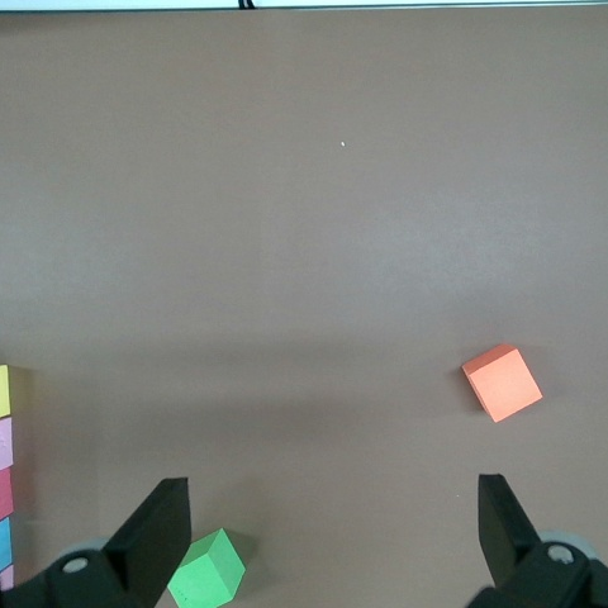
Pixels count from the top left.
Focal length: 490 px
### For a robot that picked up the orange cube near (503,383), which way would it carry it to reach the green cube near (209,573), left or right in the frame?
left

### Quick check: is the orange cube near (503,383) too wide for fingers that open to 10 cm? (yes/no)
no

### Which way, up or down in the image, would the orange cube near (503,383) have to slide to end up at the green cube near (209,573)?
down

